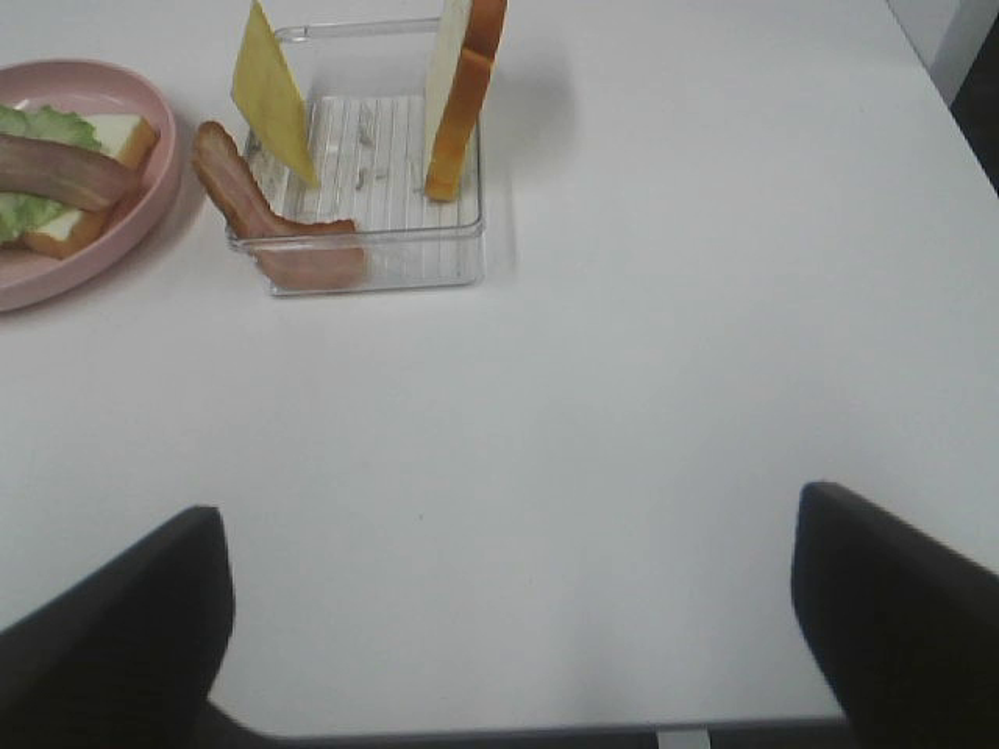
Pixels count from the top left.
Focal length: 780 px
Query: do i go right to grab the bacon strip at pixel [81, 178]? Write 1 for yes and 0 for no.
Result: 0
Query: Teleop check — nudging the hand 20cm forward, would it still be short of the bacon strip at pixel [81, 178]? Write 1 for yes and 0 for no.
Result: 1
